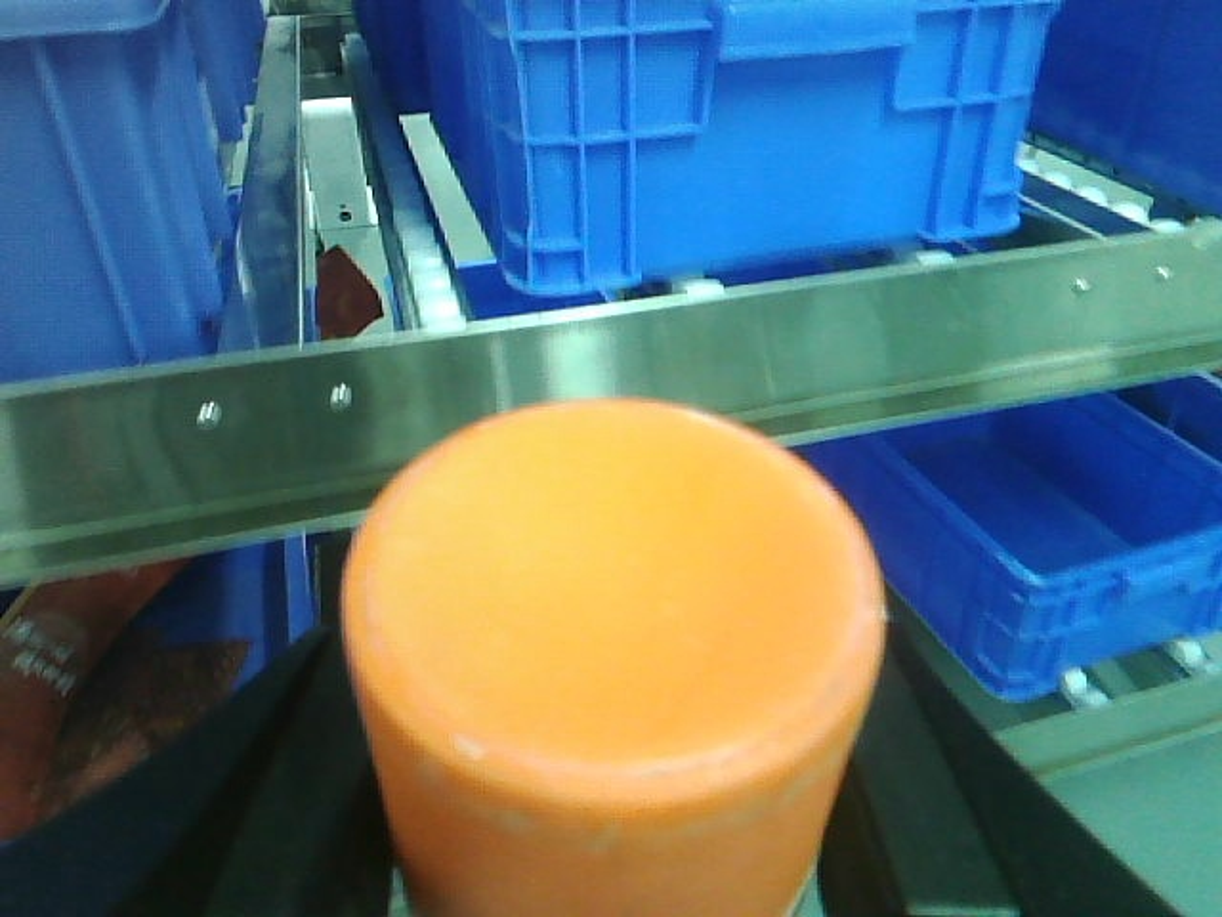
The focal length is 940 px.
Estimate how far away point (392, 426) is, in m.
0.457
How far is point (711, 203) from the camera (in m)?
0.511
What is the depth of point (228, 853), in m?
0.077
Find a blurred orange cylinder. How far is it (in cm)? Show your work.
Position in the image: (611, 631)
Edge pixels: (348, 657), (883, 657)
Size in pixels = 883 - 348 = 535 px
Real size ≈ 4.3 cm
Depth = focal length * real size / size in pixels = 940 * 4.3 / 535 = 7.6 cm
